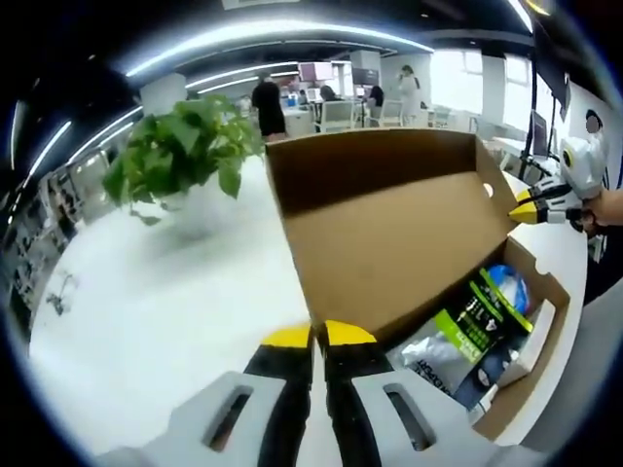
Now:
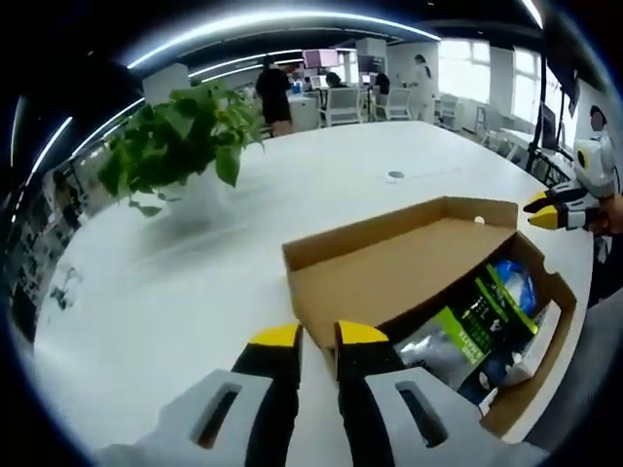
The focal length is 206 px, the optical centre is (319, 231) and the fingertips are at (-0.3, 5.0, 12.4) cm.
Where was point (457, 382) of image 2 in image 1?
[457, 379]
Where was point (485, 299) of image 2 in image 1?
[479, 301]
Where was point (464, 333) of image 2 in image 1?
[461, 333]
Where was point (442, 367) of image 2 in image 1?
[441, 366]
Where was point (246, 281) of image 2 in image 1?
[248, 290]
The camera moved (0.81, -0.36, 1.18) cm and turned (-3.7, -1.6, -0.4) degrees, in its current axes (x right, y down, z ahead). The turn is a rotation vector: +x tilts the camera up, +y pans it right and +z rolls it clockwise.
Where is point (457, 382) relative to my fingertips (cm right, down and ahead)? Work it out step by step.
Match in image 1: (457, 379)
Lens distortion: large, but it mostly cancels out here
With the camera's turn undone = (457, 379) rotated by (3.7, 1.6, 0.4) degrees = (458, 363)
Shift in y = 363 - 382 = -19 px
Pixels from centre = 363 - 231 = 132 px
Depth = (focal length * move down - pixels from centre * move ahead) / shift = (206 * (-0.36) - 132 * 1.18) / (-19) = (-74.16 - 155.76) / (-19) = -229.92 / (-19) = 12.1 cm
Right of the camera ~ 13.1 cm
Down from the camera ~ 14.2 cm
Offset = (right, down, depth) - fingertips = (13.1, 14.2, 12.1) - (-0.3, 5.0, 12.4) = (13.4, 9.2, -0.3) cm
Would the fingertips close on that exact spot? no
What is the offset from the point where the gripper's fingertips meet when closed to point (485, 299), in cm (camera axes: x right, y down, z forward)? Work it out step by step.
Match in image 1: (479, 301)
Lens distortion: too large to triangulate
Estimated depth ~ 15.9 cm
Right of the camera ~ 17.9 cm
Down from the camera ~ 7.2 cm
Offset = (right, down, depth) - fingertips = (17.9, 7.2, 15.9) - (-0.3, 5.0, 12.4) = (18.2, 2.2, 3.5) cm
Would the fingertips close on that exact spot? no
